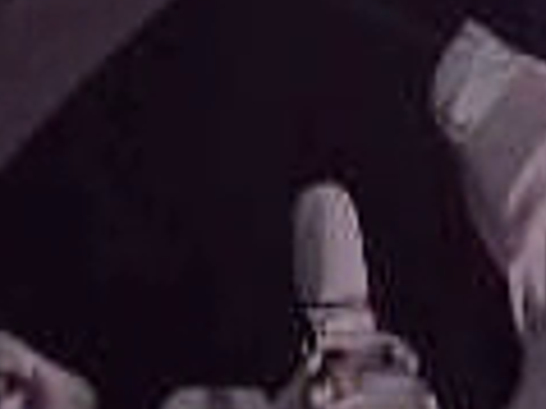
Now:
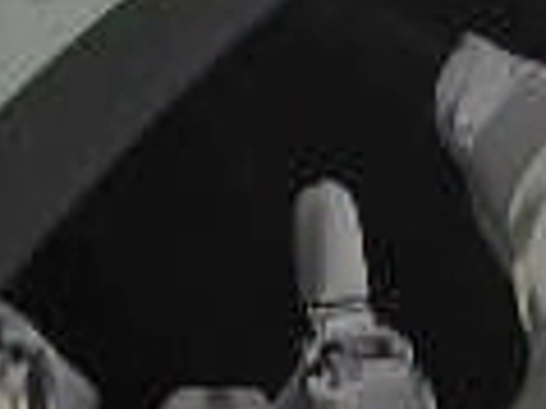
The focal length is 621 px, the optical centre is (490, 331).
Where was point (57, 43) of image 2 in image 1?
out of view
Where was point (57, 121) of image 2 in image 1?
out of view
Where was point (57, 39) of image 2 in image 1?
out of view
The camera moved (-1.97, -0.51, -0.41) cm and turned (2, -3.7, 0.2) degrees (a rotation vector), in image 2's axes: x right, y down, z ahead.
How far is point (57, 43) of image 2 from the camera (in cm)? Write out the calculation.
In image 1: out of view, so can't triangulate
Depth by eye ≈ 19.4 cm
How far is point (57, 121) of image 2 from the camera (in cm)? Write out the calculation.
In image 1: out of view, so can't triangulate
Depth by eye ≈ 23.0 cm
